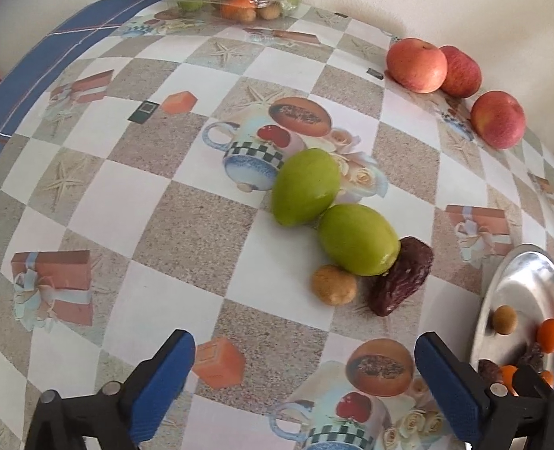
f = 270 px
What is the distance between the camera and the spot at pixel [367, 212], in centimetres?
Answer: About 14.5 centimetres from the camera.
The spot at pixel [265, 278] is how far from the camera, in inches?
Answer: Approximately 6.2 inches.
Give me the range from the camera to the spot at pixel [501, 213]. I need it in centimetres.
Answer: The depth is 20.2 centimetres.
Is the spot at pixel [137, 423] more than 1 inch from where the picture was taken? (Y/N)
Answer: Y
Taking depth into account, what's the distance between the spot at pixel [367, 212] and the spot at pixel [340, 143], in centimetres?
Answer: approx 8.4 centimetres
